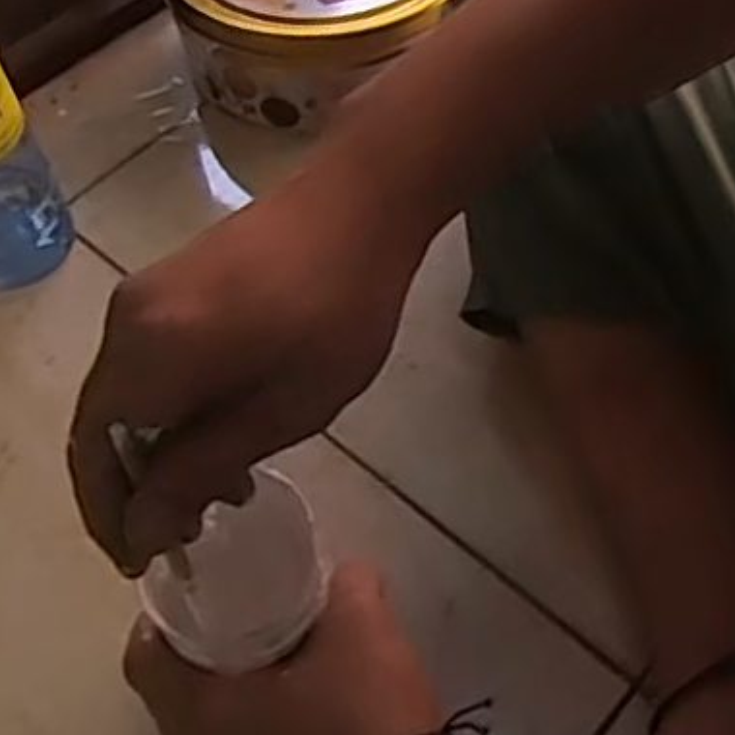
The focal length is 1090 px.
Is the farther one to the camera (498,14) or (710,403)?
(710,403)

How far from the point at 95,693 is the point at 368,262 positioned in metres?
0.258

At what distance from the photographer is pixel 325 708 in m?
0.368

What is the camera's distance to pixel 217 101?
65.4 centimetres

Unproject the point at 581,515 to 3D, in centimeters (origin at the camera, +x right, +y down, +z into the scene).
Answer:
(9.5, 6.5, 48.7)

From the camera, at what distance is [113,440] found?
30.0 centimetres

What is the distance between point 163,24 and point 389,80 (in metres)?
0.427

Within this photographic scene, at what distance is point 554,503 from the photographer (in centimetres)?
49.0

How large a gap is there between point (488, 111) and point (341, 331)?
0.077 m

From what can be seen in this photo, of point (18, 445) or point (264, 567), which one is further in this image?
point (18, 445)

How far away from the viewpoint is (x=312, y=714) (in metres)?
0.370

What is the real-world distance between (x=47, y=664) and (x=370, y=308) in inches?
10.25

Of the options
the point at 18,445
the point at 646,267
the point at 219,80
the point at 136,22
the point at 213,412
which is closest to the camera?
the point at 213,412

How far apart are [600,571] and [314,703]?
16.0cm

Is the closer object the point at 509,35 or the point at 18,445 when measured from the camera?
the point at 509,35

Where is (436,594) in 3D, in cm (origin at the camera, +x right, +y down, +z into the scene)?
(3.0, 9.7, 47.9)

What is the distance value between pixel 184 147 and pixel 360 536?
0.277m

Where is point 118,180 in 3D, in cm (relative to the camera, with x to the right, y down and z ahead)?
(-14.3, -10.9, 63.4)

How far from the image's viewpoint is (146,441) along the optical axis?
304mm

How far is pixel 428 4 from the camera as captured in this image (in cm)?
58.0

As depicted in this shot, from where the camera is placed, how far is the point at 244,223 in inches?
12.11

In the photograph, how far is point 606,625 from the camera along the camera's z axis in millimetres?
465

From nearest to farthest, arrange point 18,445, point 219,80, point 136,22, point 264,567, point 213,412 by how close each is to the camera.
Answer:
1. point 213,412
2. point 264,567
3. point 18,445
4. point 219,80
5. point 136,22
